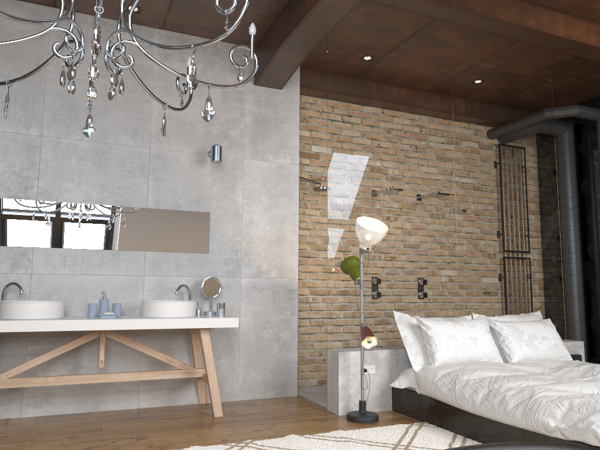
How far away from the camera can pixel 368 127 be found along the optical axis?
4.81 m

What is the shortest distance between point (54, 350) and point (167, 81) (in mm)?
2487

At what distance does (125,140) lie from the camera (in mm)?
4541

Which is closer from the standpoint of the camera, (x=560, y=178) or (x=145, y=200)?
(x=145, y=200)

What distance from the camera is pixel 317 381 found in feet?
17.9

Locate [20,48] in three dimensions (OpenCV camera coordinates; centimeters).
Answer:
(-230, -145, 429)

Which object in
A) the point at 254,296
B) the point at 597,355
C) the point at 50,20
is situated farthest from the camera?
the point at 597,355

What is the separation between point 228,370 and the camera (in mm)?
4672

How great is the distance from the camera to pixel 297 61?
472 cm

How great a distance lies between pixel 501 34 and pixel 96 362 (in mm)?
4335

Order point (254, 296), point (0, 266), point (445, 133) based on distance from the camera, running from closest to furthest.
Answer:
1. point (0, 266)
2. point (254, 296)
3. point (445, 133)

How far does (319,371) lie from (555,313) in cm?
257

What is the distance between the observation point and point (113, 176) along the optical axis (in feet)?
14.7

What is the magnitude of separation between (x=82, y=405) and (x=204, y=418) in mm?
1024

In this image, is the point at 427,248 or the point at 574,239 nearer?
the point at 427,248

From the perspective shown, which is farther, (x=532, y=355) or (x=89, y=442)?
(x=532, y=355)

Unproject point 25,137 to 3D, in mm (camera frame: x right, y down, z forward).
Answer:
(-2235, -708, 4230)

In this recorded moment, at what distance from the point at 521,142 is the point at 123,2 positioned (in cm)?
456

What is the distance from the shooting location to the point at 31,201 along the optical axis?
418cm

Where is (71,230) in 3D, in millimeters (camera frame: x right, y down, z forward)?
(-1884, 46, 4279)

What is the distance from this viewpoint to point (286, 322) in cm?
494

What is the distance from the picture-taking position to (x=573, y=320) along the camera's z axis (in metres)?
6.15

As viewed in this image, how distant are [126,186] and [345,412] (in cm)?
264
